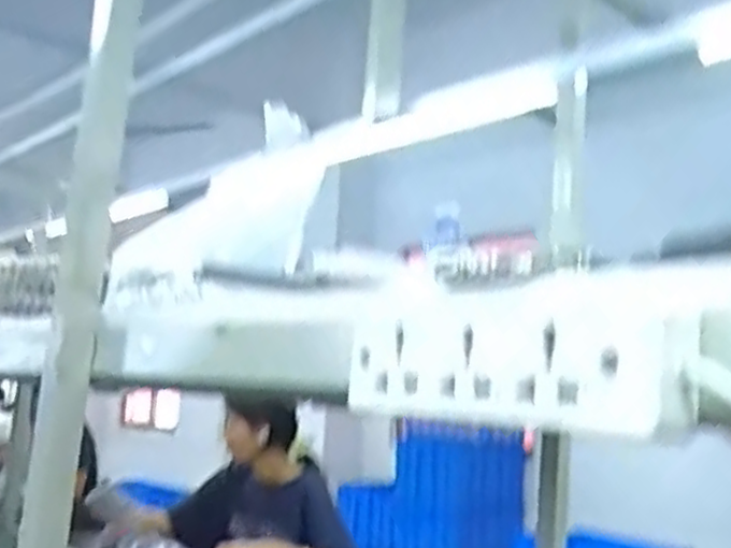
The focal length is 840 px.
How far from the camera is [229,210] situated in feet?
2.99

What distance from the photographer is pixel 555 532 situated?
1160 millimetres

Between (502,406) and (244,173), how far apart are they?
1.973 ft

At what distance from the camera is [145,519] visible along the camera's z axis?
7.601 feet

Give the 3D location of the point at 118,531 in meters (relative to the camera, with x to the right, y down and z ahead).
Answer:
(-0.680, 0.710, 2.297)

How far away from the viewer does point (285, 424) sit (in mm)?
2141

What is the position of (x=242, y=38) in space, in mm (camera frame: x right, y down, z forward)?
(-194, -372, 1323)

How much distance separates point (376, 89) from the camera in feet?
3.45

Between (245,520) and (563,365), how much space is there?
6.918 feet

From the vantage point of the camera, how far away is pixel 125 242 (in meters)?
0.88

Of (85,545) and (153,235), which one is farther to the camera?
(85,545)

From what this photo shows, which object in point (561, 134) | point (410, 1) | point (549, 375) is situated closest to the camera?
point (549, 375)

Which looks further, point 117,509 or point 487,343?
point 117,509

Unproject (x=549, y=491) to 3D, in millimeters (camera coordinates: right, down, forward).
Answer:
(258, 305, 1193)

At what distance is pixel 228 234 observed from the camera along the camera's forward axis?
3.120 feet

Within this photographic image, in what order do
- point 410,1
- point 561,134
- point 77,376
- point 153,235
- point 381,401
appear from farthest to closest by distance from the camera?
point 561,134 → point 410,1 → point 153,235 → point 77,376 → point 381,401

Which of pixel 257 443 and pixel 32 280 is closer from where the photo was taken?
pixel 32 280

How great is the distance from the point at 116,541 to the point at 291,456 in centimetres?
57.2

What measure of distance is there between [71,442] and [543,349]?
19.85 inches

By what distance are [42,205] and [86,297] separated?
173.3cm

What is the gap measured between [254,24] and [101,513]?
1.51 m

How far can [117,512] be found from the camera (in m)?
2.26

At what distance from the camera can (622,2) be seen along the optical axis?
4.353 feet
